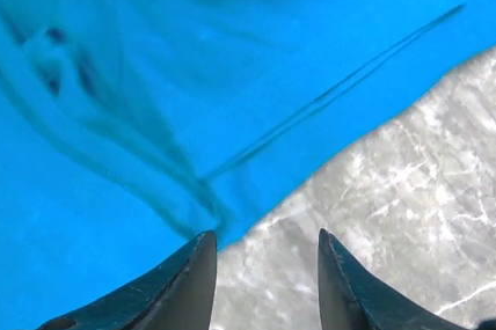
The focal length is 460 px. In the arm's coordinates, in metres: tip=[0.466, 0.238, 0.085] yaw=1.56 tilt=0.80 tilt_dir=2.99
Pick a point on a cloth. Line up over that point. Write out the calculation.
Cloth: pixel (126, 80)
Going straight down, the gripper lands at: (252, 215)
Gap right in the picture ~ -0.054 m
Gap up in the picture ~ 0.060 m
Picture right, in the arm's axes = (cos(yaw), sin(yaw)) = (cos(1.56), sin(1.56)) = (0.011, 1.000)
Picture up, in the arm's axes = (-sin(yaw), cos(yaw)) = (-1.000, 0.011)
Move = gap right * picture right + gap up * picture up = -0.054 * (0.011, 1.000) + 0.060 * (-1.000, 0.011) = (-0.061, -0.053) m
Goal = tip + move = (0.466, 0.238) + (-0.061, -0.053) = (0.405, 0.185) m
Distance to move = sqrt((-0.061)**2 + (-0.053)**2) = 0.081 m
Lined up already (within 0.02 m)? 0.081 >= 0.02, so no
